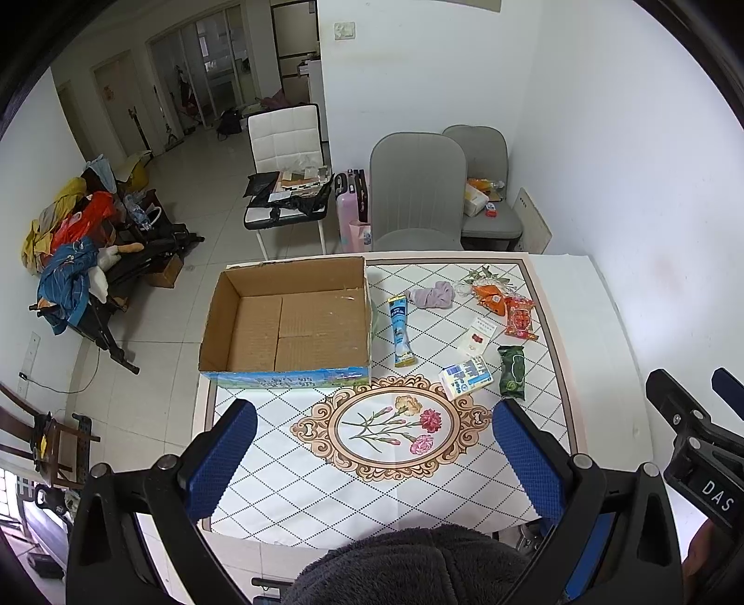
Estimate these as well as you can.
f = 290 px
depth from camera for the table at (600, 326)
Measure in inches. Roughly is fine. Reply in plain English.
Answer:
The distance from the camera to the table at (600, 326) is 25 inches.
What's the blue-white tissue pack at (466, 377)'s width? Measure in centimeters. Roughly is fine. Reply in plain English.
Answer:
The width of the blue-white tissue pack at (466, 377) is 6 centimeters.
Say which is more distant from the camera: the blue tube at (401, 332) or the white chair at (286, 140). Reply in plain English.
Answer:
Of the blue tube at (401, 332) and the white chair at (286, 140), the one with the larger depth is the white chair.
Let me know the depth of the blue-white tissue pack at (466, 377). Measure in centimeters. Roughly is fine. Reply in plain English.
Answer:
In camera coordinates, the blue-white tissue pack at (466, 377) has a depth of 53 centimeters.
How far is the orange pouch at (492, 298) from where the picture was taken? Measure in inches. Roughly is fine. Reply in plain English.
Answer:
The depth of the orange pouch at (492, 298) is 25 inches.
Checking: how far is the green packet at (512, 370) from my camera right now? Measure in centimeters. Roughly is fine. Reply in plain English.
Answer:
Along the camera's viewing axis, the green packet at (512, 370) is 53 centimeters out.
